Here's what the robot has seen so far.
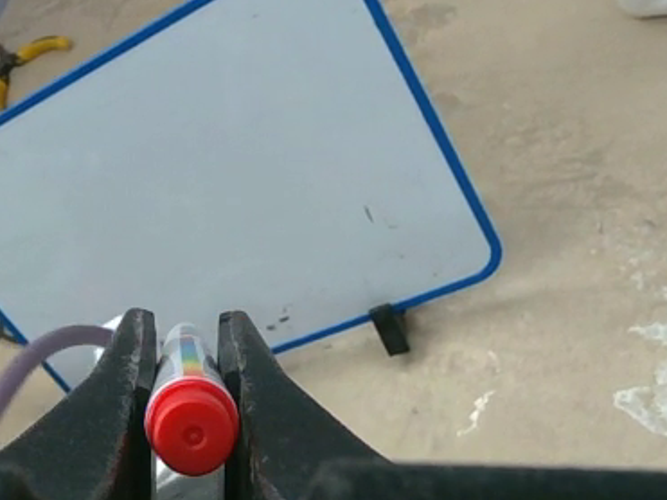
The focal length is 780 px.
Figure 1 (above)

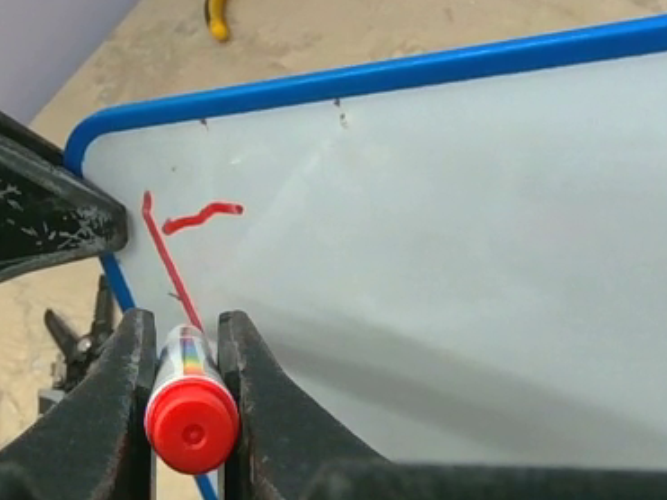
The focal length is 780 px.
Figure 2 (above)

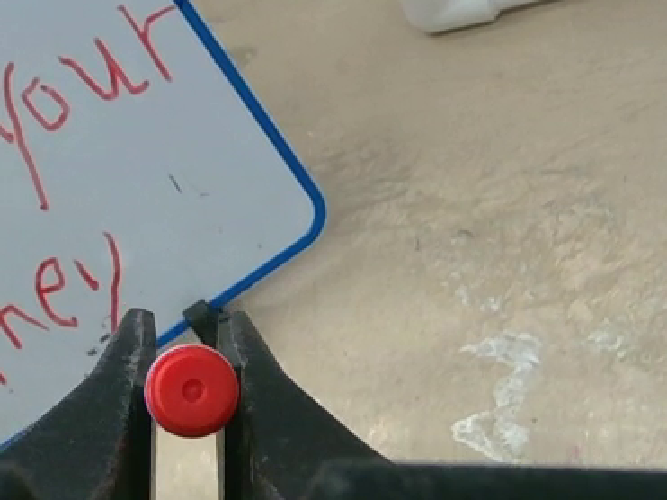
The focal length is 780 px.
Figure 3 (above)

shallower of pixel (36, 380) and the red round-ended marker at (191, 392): the red round-ended marker at (191, 392)
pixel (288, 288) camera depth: 41.0 cm
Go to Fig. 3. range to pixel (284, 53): 51.4 cm
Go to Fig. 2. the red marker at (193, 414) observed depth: 9.2 cm
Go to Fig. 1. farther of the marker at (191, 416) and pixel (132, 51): pixel (132, 51)
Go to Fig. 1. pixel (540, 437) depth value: 42.0 cm
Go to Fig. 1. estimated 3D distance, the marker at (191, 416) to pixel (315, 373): 40.9 cm
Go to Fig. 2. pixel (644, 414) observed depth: 18.7 cm
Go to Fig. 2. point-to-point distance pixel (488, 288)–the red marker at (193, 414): 10.4 cm
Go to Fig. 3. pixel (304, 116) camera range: 47.4 cm
